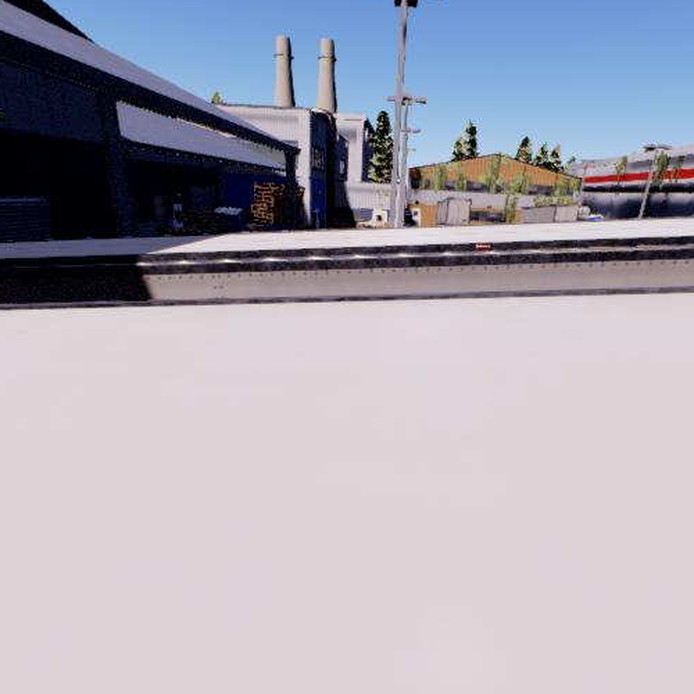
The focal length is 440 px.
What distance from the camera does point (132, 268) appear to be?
16.8 ft

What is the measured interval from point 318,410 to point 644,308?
171 cm

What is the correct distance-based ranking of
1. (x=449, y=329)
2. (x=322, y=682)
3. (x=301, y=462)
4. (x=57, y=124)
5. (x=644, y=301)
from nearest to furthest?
1. (x=322, y=682)
2. (x=301, y=462)
3. (x=449, y=329)
4. (x=644, y=301)
5. (x=57, y=124)

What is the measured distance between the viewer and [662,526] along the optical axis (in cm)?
72

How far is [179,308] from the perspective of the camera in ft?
8.41

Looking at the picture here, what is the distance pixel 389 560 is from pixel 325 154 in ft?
158

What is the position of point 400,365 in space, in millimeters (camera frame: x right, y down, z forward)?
(190, 67, 1522)

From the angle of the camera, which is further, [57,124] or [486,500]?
[57,124]

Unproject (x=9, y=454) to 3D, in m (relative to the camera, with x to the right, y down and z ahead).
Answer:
(-0.81, 0.26, 1.14)

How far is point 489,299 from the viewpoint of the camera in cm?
236

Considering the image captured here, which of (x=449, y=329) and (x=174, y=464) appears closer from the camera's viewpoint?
(x=174, y=464)

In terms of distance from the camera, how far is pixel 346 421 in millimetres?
1172

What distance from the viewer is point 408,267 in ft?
15.4

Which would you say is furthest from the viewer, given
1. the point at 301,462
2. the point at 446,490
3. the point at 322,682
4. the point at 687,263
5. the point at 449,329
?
the point at 687,263

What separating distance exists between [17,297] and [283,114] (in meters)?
36.4

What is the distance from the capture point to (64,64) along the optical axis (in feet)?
15.9

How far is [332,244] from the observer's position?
5.27 metres

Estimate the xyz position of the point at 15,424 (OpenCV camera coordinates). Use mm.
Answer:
(-909, 216, 1306)

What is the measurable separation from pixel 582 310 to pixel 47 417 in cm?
213

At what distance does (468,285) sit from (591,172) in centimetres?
8492

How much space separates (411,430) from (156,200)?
32406 millimetres

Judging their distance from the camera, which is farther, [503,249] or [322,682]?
[503,249]

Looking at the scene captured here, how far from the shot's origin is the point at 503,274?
460cm
